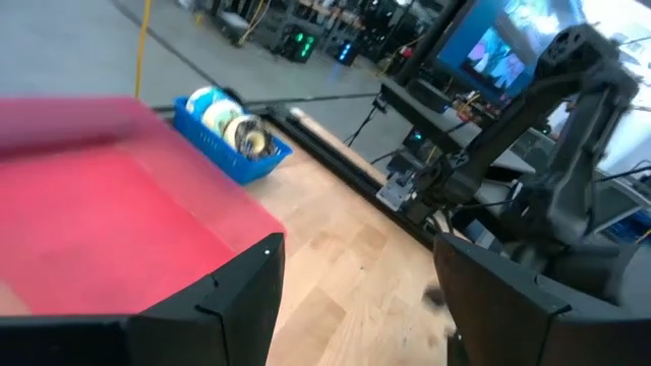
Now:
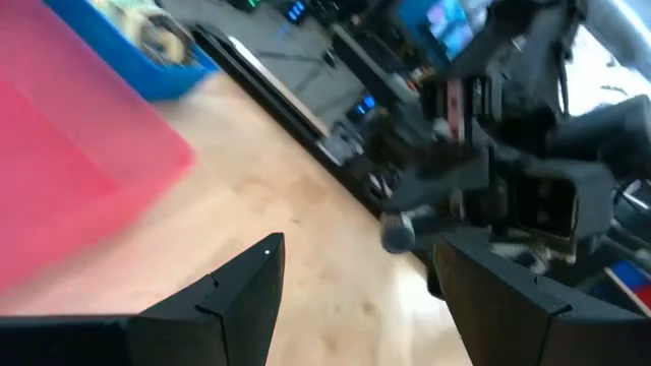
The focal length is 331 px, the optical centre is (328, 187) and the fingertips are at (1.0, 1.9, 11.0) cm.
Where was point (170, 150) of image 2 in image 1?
[261, 222]
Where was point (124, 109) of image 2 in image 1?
[228, 197]
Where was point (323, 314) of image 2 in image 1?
[393, 347]
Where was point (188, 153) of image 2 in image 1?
[274, 222]
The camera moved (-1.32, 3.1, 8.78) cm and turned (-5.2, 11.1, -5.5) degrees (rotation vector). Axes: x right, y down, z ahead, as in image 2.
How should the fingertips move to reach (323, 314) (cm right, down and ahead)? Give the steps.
In image 1: (393, 347)
Lens distortion: small
Corrected for the turn = (393, 347) rotated by (5.2, -11.1, 5.5) degrees = (314, 312)
Parallax in x = 314 − 323 = -9 px, too small to triangulate
Estimated depth ≈ 32.0 cm
Right of the camera = (x − centre x) × depth ÷ focal length = (323 − 328) × 32.0 ÷ 331 = -0.5 cm
Down from the camera = (y − centre y) × depth ÷ focal length = (314 − 187) × 32.0 ÷ 331 = 12.3 cm
From the fingertips = (right, down, depth) − fingertips = (-0.5, 12.3, 32.0) − (1.0, 1.9, 11.0) = (-1.5, 10.4, 21.0) cm
If I closed now, would that point be between the fingertips? no
